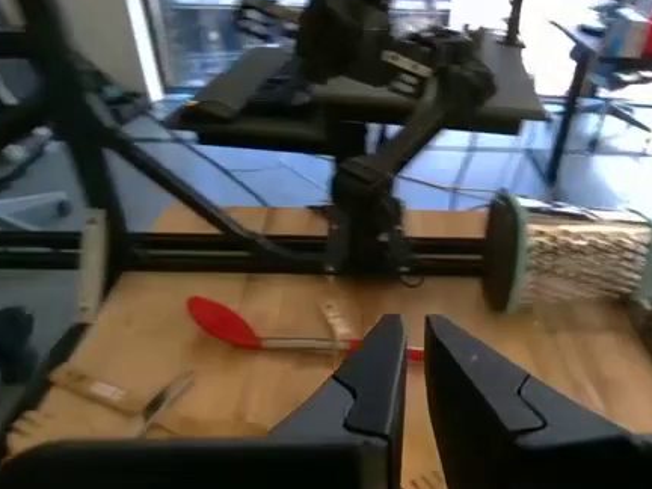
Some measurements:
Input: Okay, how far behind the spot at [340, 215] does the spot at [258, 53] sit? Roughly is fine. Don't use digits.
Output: sixty-two centimetres
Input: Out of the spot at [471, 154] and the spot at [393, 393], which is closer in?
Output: the spot at [393, 393]
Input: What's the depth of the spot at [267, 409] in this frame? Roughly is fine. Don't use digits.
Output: fifty-five centimetres
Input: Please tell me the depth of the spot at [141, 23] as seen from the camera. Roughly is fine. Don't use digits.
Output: three hundred fifty-five centimetres
